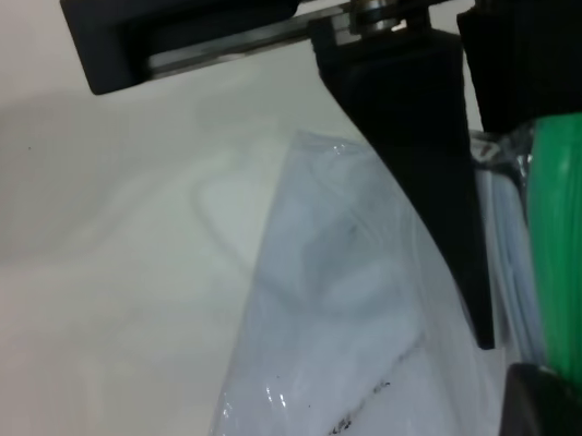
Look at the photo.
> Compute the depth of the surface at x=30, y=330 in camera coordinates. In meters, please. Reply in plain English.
0.358 metres.
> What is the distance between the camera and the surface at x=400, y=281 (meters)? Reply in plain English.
0.310 metres or so.
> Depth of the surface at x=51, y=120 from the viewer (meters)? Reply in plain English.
The camera is 0.412 metres from the surface at x=51, y=120.
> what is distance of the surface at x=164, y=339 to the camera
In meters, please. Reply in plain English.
Depth: 0.334 metres.
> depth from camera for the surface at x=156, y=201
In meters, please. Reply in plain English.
0.368 metres, roughly.
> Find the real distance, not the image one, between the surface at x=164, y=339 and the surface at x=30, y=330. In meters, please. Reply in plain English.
Roughly 0.080 metres.
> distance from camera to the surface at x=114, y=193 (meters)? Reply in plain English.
About 0.378 metres.
